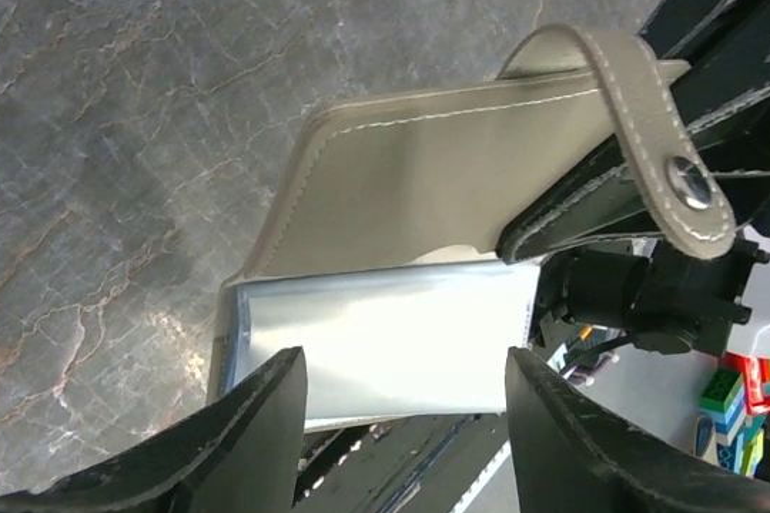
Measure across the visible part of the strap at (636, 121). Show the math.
Physical size: about 4.4 cm
Edges: (541, 29), (734, 217)
Size in the image = sqrt((734 - 541)^2 + (217 - 29)^2) = 269 px
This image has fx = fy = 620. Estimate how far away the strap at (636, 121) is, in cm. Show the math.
Distance from the camera = focal length * physical size / size in the image = 620 * 4.4 / 269 = 10.1 cm
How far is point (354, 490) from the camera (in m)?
0.401
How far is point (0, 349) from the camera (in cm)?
25.3
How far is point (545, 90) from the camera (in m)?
0.119
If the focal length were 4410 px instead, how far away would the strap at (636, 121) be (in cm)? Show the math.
Distance from the camera = focal length * physical size / size in the image = 4410 * 4.4 / 269 = 72.1 cm
